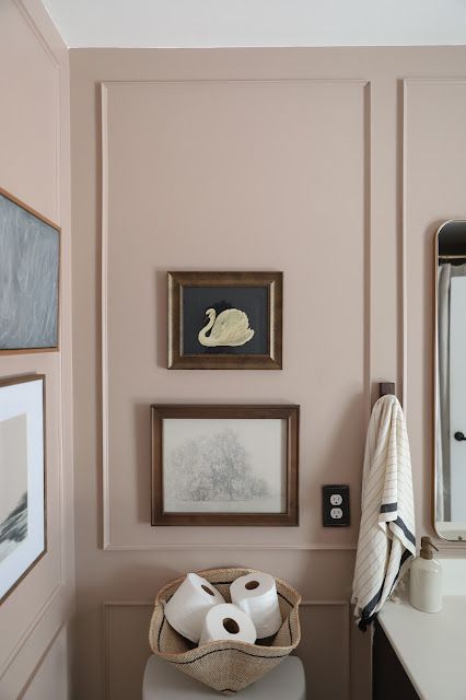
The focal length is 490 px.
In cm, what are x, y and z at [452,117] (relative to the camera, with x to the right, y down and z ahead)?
(71, -75, 159)

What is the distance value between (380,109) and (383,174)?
21 cm

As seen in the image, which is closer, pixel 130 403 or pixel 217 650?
pixel 217 650

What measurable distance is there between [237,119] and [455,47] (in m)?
0.74

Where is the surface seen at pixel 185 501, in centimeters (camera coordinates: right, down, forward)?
(-16, 50, 162)

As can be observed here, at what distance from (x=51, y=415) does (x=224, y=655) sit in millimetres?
830

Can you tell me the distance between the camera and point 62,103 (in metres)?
1.55

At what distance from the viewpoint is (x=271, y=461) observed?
161 centimetres

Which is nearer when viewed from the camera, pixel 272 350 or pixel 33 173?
pixel 33 173

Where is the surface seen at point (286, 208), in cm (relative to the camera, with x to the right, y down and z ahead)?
(17, -46, 160)

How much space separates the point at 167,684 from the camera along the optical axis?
4.58 ft

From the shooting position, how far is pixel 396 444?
151 cm

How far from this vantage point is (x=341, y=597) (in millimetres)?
1646

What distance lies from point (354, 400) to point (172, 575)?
843mm

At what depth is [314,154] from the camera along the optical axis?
1600 millimetres

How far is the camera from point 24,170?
1.28m

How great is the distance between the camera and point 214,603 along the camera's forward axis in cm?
145

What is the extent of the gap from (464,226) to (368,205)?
12.4 inches

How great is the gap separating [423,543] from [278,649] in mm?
552

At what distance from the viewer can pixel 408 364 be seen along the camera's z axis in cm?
162

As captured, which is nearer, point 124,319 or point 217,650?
point 217,650
